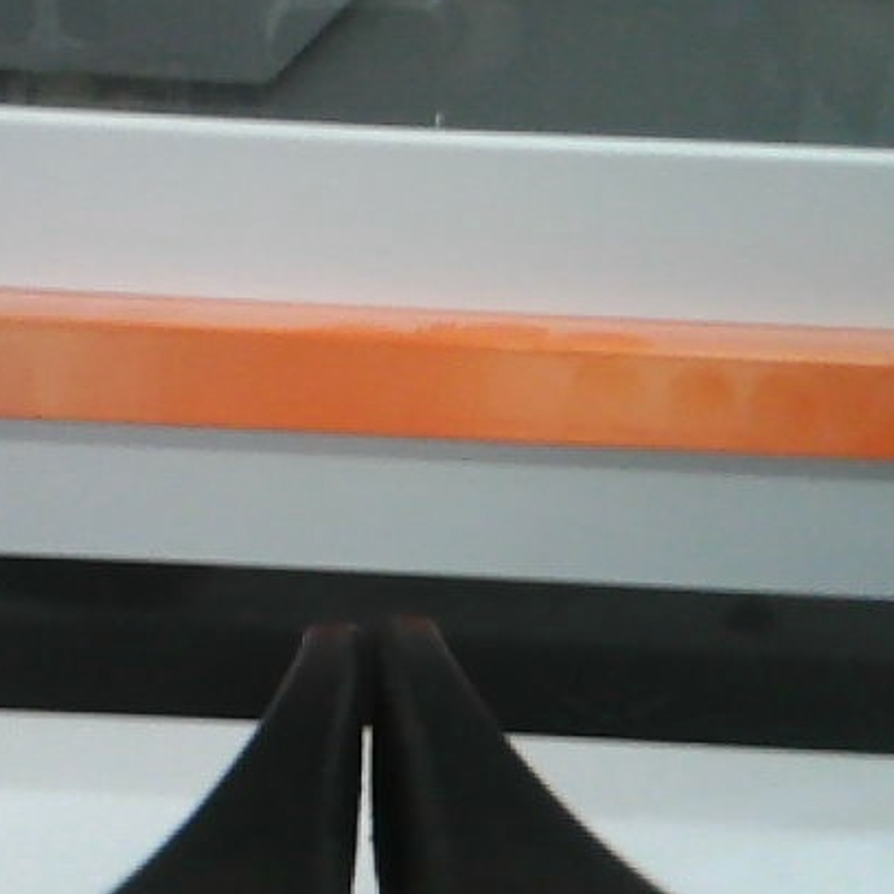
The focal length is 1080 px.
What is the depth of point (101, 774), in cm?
24.8
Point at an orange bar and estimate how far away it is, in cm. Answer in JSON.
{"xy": [393, 375], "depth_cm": 21.7}
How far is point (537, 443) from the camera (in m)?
0.222
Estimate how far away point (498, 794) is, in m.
0.081
